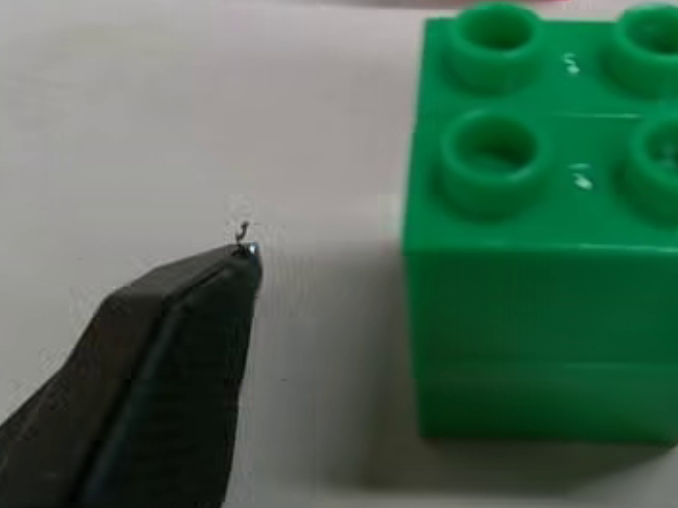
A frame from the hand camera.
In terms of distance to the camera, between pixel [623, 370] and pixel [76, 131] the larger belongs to pixel [76, 131].
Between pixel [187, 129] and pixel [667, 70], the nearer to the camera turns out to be pixel [667, 70].
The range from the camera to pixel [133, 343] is 7 centimetres.
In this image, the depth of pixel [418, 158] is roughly 7 centimetres.
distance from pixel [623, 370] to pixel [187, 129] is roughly 8 centimetres
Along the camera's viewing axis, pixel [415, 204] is 7 centimetres out.
